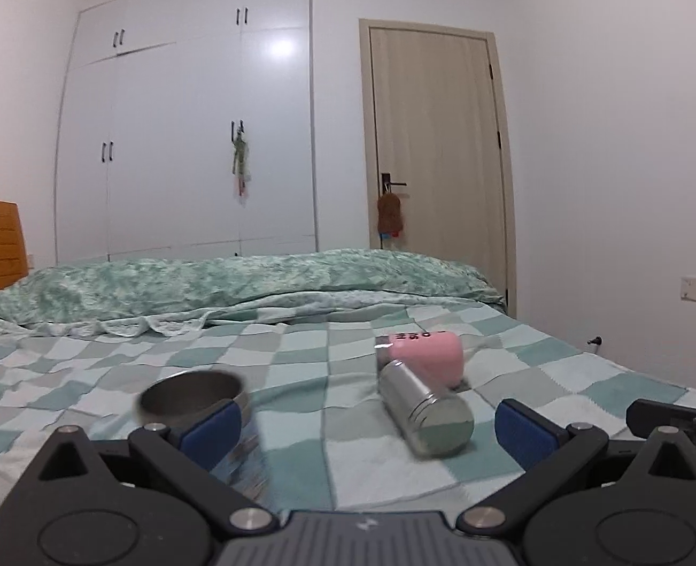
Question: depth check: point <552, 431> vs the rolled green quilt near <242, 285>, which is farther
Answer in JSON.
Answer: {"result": "rolled green quilt near <242, 285>"}

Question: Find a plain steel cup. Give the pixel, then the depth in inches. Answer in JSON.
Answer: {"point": [427, 412], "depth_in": 13.5}

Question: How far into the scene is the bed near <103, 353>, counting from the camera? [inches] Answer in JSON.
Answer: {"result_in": 29.3}

